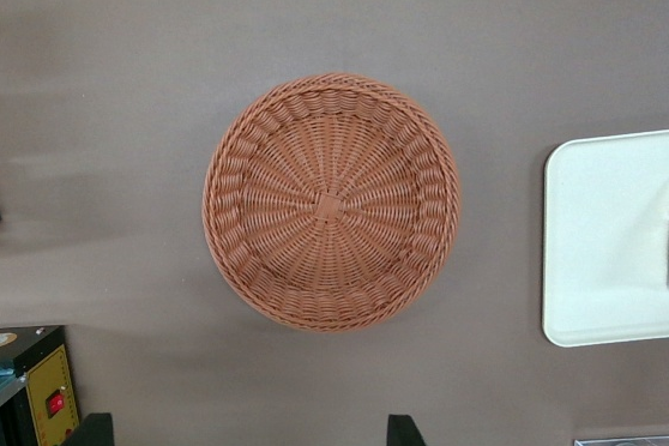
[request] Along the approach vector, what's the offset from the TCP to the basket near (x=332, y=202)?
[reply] 42.4 centimeters more.
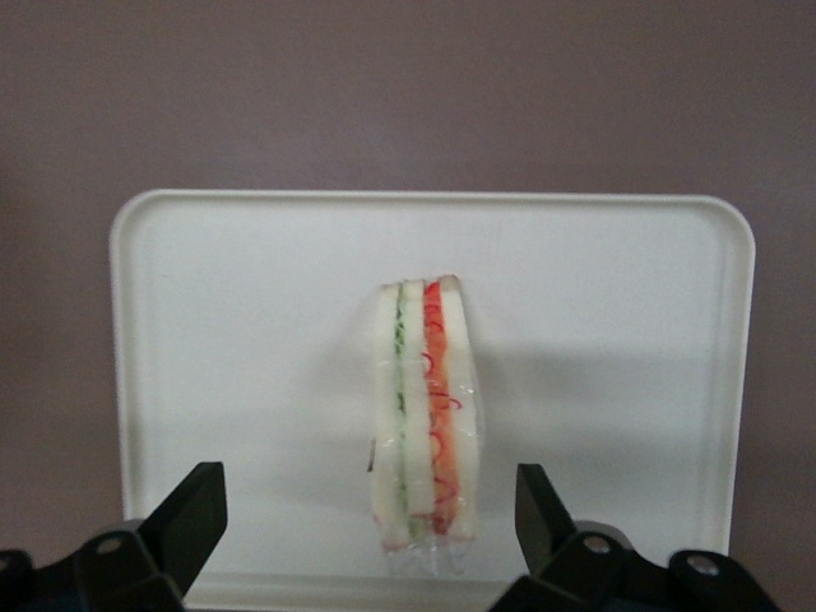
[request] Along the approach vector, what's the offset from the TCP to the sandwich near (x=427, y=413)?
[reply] 7.3 centimeters more.
